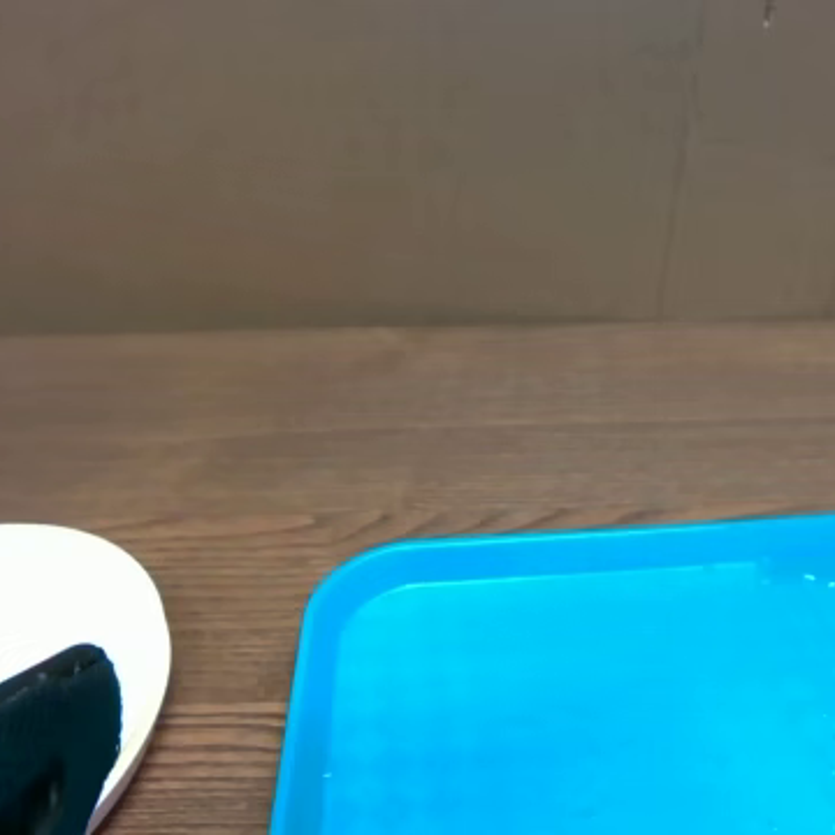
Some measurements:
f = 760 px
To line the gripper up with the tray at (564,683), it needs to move 3 cm to the right.
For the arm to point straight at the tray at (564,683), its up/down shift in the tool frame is 15 cm down.
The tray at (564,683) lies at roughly 30 cm from the camera.
